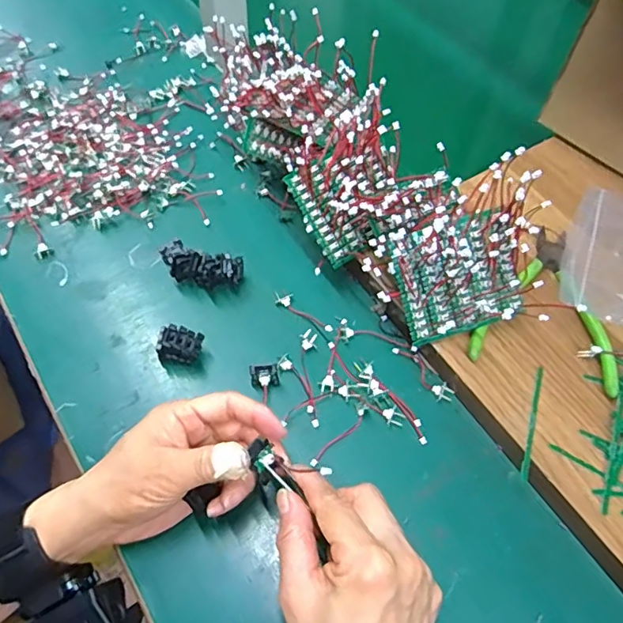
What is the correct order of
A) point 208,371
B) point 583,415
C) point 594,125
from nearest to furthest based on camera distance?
point 583,415
point 208,371
point 594,125

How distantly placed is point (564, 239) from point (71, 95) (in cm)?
51.3

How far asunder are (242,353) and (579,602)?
284 millimetres

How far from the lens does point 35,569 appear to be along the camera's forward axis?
0.31 metres

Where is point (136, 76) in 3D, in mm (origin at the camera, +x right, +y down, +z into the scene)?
(-197, -264, 596)

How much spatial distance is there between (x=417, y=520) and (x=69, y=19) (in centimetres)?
69.1

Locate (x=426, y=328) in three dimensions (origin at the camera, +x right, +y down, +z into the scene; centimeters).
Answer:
(8.5, 1.3, 39.1)

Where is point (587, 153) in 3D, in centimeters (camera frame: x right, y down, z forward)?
(26.3, -15.0, 50.6)

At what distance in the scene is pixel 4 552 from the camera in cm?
30.5

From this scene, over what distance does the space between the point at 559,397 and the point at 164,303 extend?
315 millimetres

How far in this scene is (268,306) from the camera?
1.451ft

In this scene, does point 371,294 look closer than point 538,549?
No

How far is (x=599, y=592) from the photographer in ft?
1.10

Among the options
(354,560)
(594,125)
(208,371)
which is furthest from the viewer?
(594,125)

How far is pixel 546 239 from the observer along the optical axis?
44.8 centimetres

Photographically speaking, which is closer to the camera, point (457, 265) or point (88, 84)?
point (457, 265)

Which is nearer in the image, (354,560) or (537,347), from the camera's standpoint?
(354,560)

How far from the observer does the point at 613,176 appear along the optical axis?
0.49 m

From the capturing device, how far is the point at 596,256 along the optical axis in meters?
0.44

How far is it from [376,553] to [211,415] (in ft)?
0.45

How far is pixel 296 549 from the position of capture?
0.28 m

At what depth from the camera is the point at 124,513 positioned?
1.010 feet

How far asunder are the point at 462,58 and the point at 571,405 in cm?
50.8
